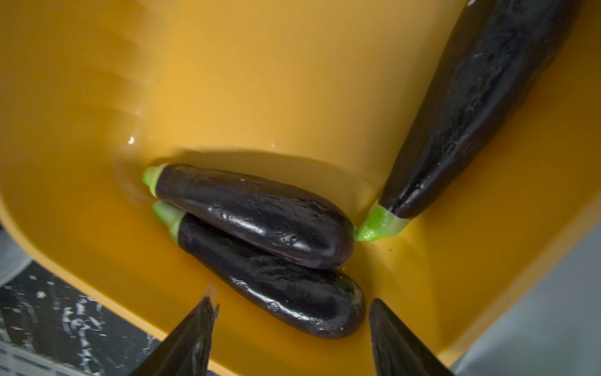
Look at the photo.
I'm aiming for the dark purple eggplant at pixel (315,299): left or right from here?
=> right
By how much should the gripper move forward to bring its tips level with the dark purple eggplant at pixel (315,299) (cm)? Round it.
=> approx. 2 centimeters
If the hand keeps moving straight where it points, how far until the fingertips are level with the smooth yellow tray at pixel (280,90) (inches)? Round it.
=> approx. 4 inches
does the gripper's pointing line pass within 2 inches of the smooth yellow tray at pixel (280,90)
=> no
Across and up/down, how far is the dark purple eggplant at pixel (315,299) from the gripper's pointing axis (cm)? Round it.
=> 1 centimeter right / 2 centimeters down
